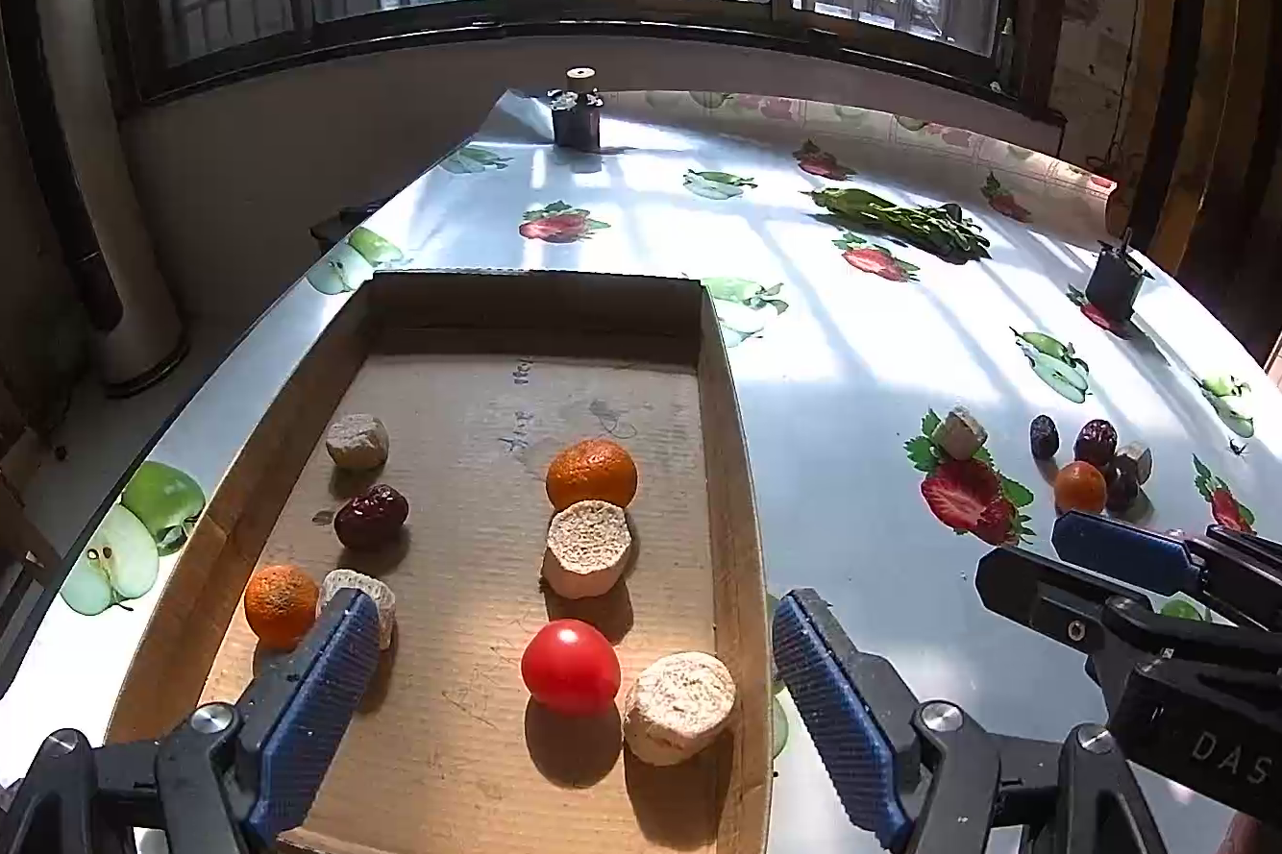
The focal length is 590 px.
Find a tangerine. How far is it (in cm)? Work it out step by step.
Pixel: (598, 469)
Endpoints: (547, 476), (636, 471)
Size in pixels = sqrt((636 - 547)^2 + (476 - 471)^2) = 89 px
True size ≈ 3.4 cm
Depth = focal length * true size / size in pixels = 590 * 3.4 / 89 = 22.5 cm
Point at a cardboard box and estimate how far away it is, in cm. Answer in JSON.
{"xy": [464, 790], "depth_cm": 16.1}
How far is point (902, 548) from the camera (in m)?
0.228
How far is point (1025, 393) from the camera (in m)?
0.305
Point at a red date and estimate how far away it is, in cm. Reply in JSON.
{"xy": [368, 522], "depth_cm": 22.3}
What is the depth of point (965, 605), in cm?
20.4
